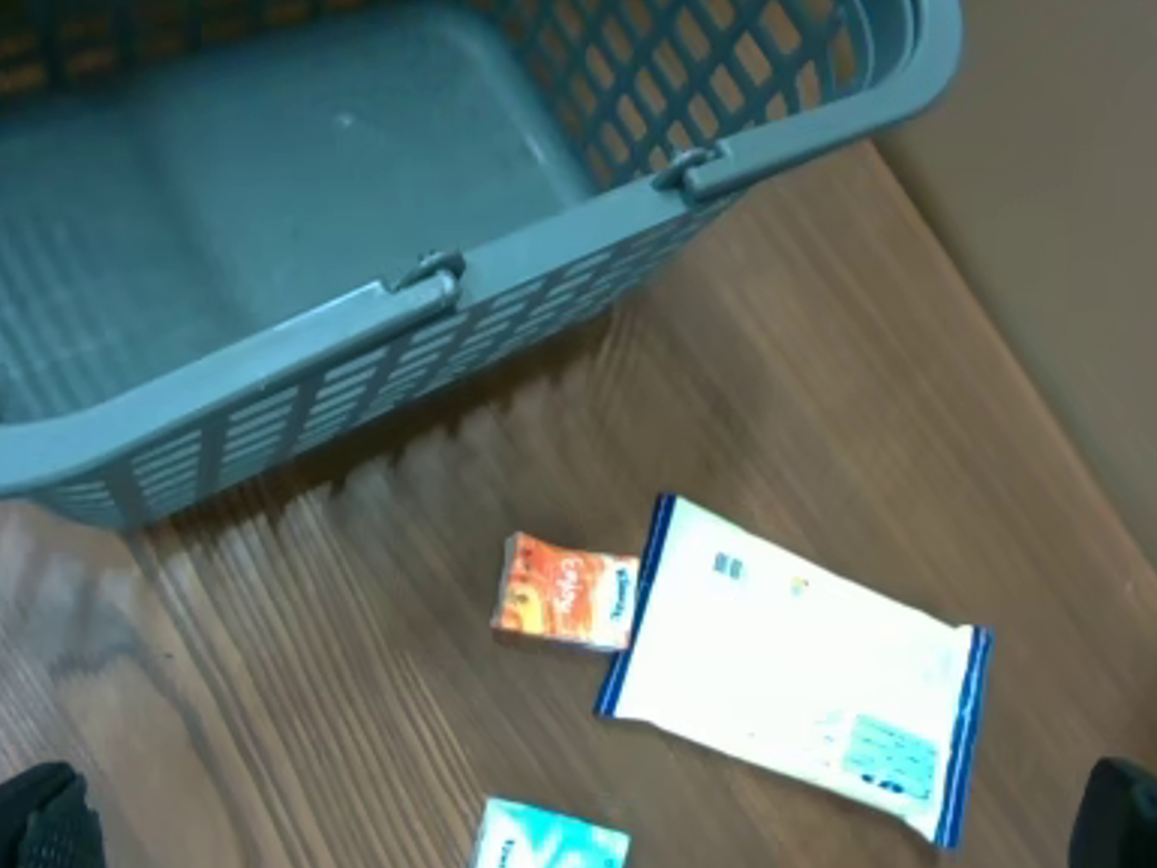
[request] What's the straight distance from the packet near (788, 668) over to the basket near (100, 199)?
Options: 45.5 cm | 84.5 cm
[reply] 45.5 cm
[request] Please work out how wide the packet near (788, 668) is.
Options: 5.6 cm | 2.6 cm | 12.0 cm
[reply] 12.0 cm
[request] Report the depth value at the basket.
Options: 189.6 cm | 78.6 cm | 50.7 cm | 122.1 cm
[reply] 50.7 cm
